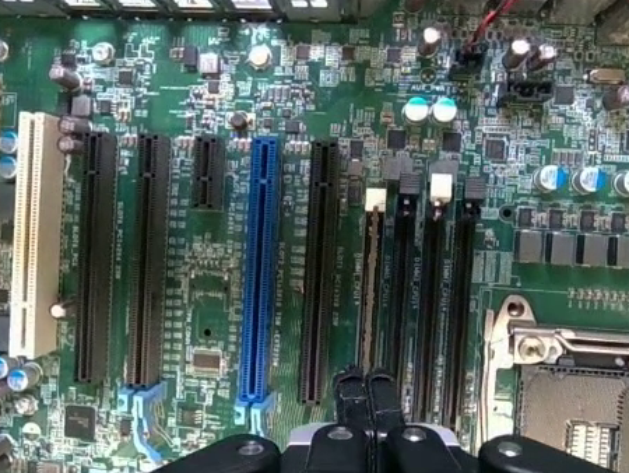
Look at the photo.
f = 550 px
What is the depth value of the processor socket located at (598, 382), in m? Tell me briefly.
Measured from the camera, the processor socket located at (598, 382) is 0.182 meters away.
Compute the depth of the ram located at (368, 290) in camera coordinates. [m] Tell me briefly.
Along the camera's viewing axis, the ram located at (368, 290) is 0.163 meters out.
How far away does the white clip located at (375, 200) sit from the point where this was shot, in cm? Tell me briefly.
The distance from the camera to the white clip located at (375, 200) is 17.0 centimeters.
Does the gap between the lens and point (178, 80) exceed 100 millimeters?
yes
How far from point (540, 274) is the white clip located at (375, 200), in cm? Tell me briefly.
The white clip located at (375, 200) and point (540, 274) are 6.4 centimeters apart.
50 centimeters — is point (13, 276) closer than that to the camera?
yes
